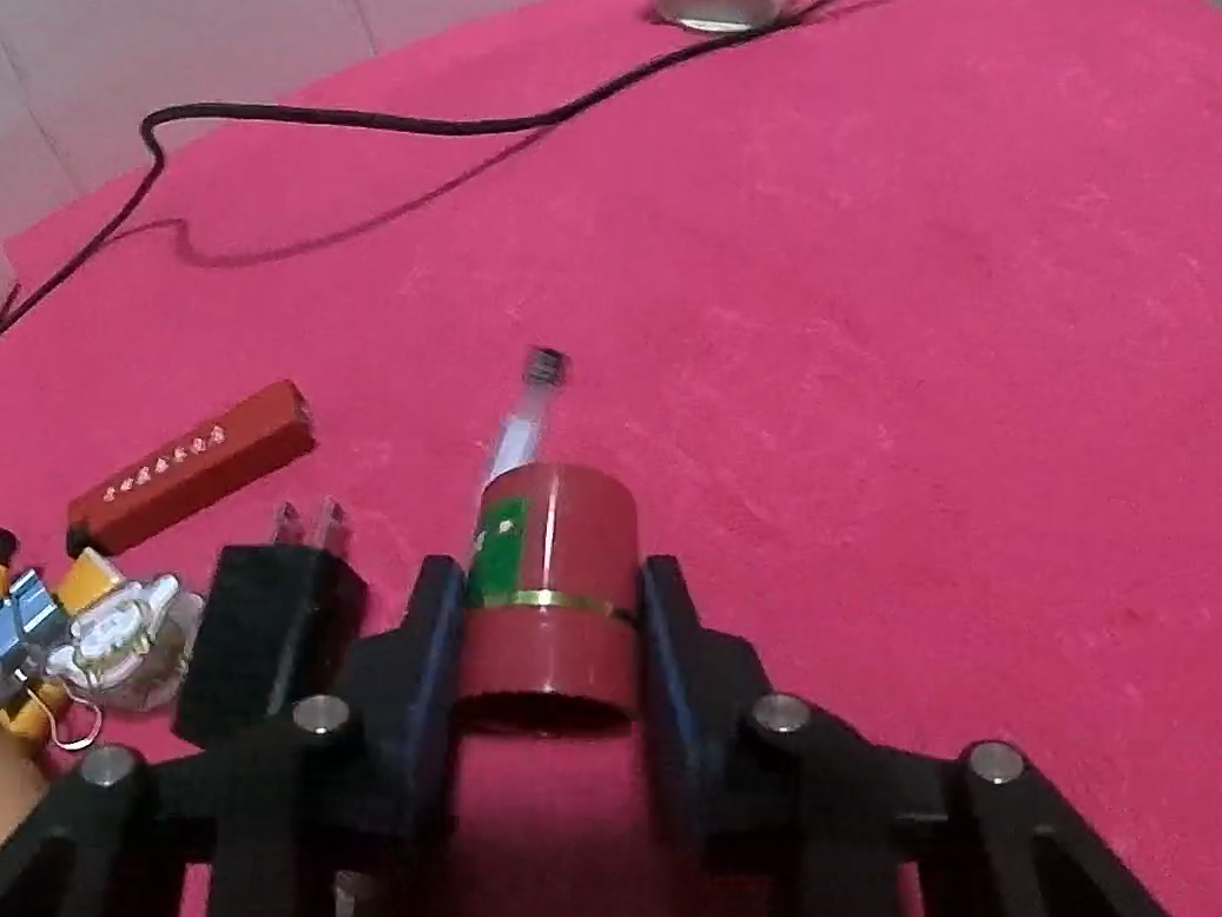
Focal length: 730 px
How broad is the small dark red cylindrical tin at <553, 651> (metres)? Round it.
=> 0.03 metres
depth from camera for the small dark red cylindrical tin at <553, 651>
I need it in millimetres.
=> 101 millimetres
